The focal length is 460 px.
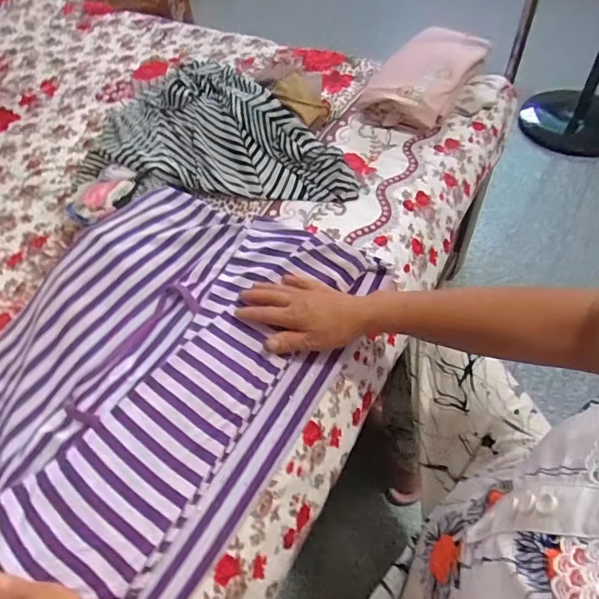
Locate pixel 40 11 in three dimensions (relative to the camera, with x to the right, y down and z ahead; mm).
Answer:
(-664, -739, 1150)

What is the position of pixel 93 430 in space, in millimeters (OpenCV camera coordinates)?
(-211, 134, 461)

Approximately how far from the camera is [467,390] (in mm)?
580

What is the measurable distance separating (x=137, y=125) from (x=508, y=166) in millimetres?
1083

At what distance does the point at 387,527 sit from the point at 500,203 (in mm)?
906

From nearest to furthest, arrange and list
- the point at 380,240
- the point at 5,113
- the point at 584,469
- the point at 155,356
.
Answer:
1. the point at 584,469
2. the point at 155,356
3. the point at 380,240
4. the point at 5,113

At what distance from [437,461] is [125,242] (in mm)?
487

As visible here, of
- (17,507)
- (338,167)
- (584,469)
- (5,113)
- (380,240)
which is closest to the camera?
(584,469)

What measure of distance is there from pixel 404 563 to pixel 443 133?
601mm

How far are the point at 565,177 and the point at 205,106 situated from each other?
3.574 ft

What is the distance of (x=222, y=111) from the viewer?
711 mm

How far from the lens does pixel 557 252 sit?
1.18 metres

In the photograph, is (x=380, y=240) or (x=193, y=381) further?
(x=380, y=240)

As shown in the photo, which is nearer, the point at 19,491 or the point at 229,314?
the point at 19,491

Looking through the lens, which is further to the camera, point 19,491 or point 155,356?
point 155,356

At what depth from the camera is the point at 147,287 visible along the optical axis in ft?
1.90

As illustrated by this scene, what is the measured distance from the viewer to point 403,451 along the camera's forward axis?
0.80m

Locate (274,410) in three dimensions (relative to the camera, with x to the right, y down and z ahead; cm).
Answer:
(-2.6, 11.4, 46.7)

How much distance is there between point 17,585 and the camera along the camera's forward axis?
36.3 cm

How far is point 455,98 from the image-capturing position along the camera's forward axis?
741 millimetres

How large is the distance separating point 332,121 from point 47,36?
813 millimetres

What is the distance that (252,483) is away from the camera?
42.6cm

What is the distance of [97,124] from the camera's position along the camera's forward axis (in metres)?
0.85
